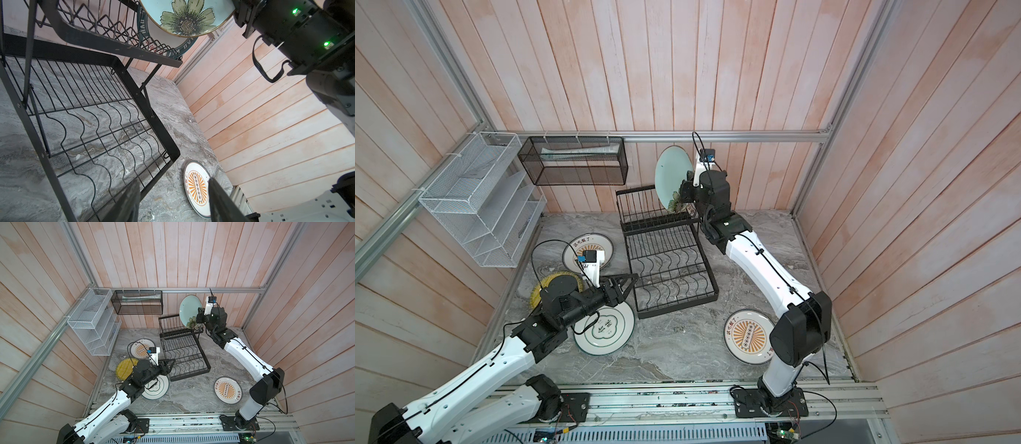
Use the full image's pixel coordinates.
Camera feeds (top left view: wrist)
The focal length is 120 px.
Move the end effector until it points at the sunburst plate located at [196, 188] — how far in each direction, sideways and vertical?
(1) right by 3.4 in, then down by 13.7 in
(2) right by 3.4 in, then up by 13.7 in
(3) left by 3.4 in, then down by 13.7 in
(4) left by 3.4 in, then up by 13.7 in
(1) right by 3.4 in, then down by 13.7 in
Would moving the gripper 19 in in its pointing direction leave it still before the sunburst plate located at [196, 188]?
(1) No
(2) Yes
(1) No
